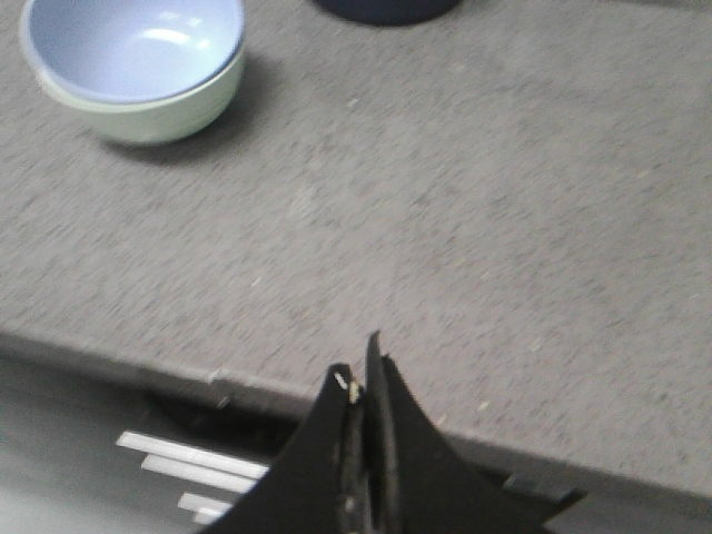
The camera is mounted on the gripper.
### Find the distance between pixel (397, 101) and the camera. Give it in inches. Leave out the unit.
16.5

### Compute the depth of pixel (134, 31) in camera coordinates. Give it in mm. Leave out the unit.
417

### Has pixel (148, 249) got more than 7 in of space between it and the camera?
yes

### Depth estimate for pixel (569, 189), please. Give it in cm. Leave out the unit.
36.5

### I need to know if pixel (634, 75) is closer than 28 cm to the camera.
no

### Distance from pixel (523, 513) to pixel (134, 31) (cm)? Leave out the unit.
44.7

